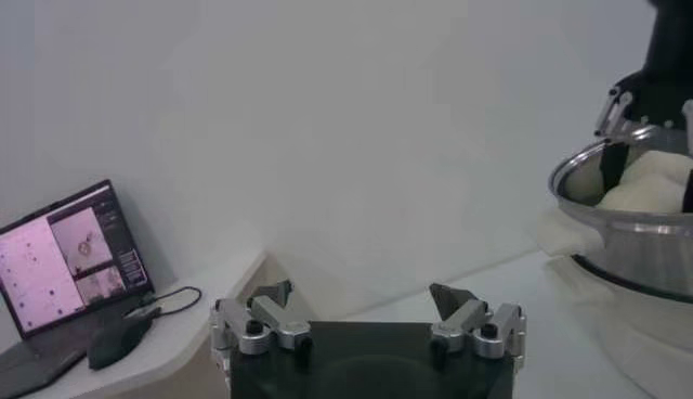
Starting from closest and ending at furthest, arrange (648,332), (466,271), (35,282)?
(648,332), (466,271), (35,282)

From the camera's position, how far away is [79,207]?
0.73 metres

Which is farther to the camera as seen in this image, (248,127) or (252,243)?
(252,243)

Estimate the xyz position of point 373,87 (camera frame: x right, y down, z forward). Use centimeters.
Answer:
(4.4, -20.3, 63.6)

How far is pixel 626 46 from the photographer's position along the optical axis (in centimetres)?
57.5

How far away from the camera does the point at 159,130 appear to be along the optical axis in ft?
2.28

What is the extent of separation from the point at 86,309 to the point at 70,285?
0.06 metres

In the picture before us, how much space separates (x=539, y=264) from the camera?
0.64 metres

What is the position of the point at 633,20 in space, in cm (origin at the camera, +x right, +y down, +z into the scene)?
(45.3, -28.6, 56.0)

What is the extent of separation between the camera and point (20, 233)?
0.76 meters

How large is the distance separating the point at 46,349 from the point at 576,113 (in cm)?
103.5

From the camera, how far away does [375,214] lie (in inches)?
27.29

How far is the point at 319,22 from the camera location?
2.026 feet

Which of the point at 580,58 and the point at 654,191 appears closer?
the point at 654,191

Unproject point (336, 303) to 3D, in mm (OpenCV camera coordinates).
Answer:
(-25, 214, 747)

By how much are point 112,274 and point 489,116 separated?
811 mm

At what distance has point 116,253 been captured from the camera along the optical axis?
0.73 meters

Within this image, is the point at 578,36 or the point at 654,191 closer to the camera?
the point at 654,191

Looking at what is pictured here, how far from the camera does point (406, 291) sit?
0.72 m

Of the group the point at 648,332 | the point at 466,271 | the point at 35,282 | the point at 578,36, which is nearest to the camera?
the point at 648,332

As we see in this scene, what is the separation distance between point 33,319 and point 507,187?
3.425 ft

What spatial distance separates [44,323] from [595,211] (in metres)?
1.04

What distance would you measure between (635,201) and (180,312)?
2.001ft
